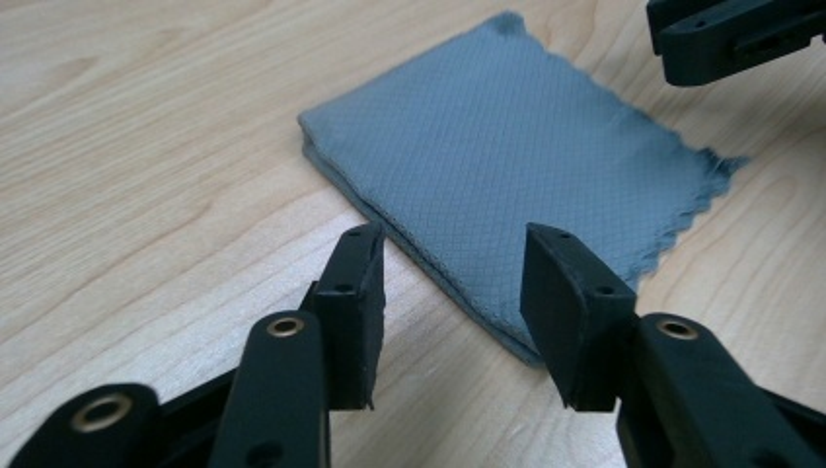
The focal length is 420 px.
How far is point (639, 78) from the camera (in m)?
0.20
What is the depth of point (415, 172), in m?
0.15
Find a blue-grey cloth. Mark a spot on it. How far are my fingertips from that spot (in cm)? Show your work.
Where the fingertips would meet: pixel (449, 262), depth ≈ 11.4 cm
Blue-grey cloth: pixel (480, 143), depth ≈ 16.3 cm
Forward = object depth - fingertip depth = 16.3 - 11.4 = 4.9 cm
Right of the fingertips ≈ 1.6 cm
Down from the fingertips ≈ -4.2 cm
Distance = sqrt(forward^2 + right^2 + down^2) = sqrt(4.9^2 + 1.6^2 + (-4.2)^2) = 6.6 cm
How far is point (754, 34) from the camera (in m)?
0.14
